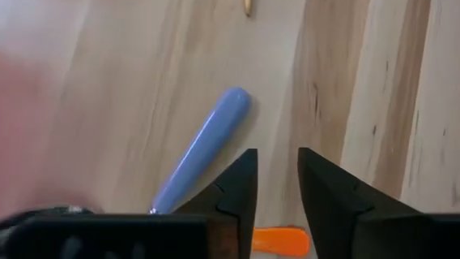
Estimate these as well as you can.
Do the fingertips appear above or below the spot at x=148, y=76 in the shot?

below

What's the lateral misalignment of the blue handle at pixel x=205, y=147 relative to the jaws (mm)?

left 41 millimetres

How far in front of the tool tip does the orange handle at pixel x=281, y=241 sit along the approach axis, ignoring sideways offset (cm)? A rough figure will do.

around 2 centimetres

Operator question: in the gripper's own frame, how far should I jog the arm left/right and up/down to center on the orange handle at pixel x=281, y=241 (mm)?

right 4 millimetres, then down 65 millimetres

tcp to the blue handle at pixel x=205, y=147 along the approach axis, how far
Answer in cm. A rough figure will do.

around 4 centimetres

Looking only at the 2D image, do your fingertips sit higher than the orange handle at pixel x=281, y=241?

yes

